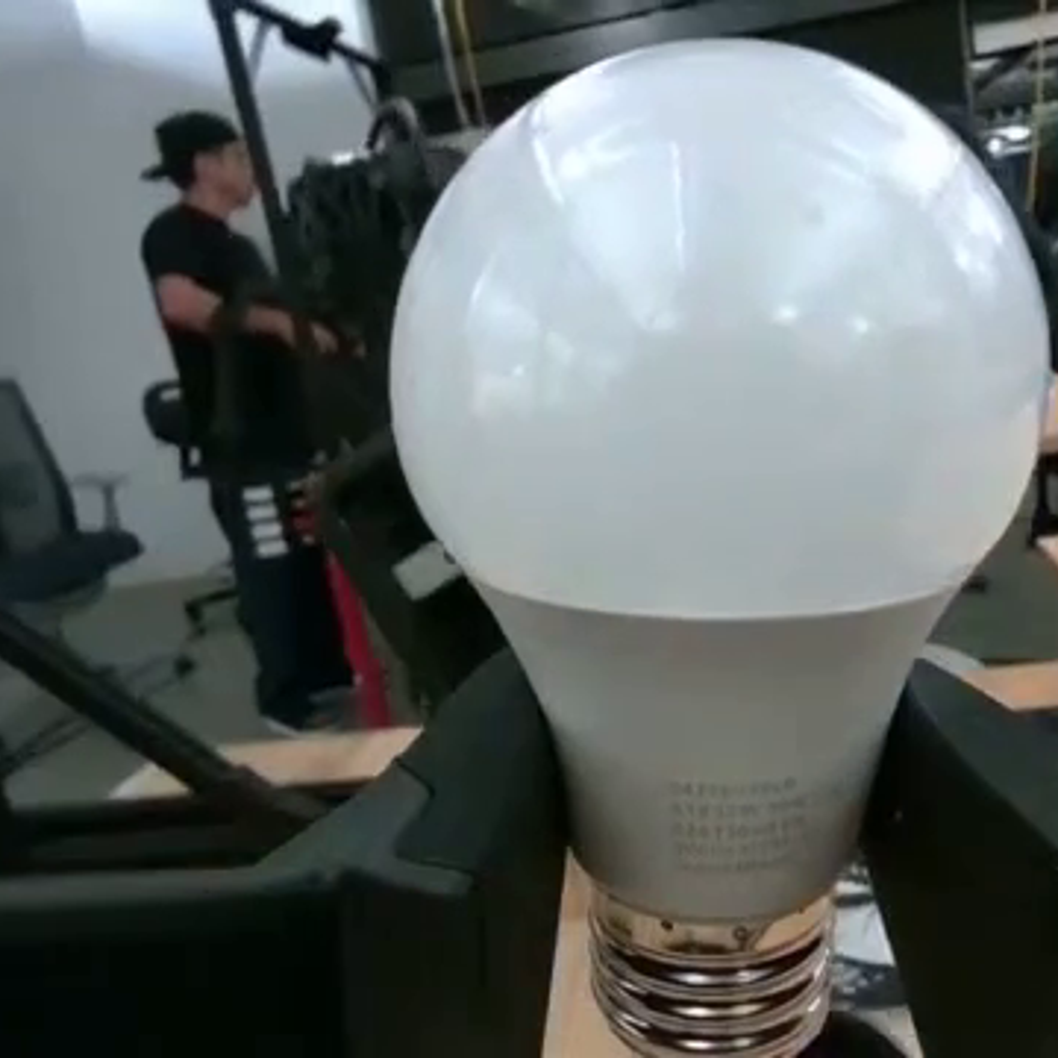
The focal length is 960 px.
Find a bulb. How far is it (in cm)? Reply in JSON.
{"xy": [724, 318], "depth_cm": 6.9}
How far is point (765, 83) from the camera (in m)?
0.08
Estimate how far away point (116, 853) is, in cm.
65.4
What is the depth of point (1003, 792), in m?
0.08
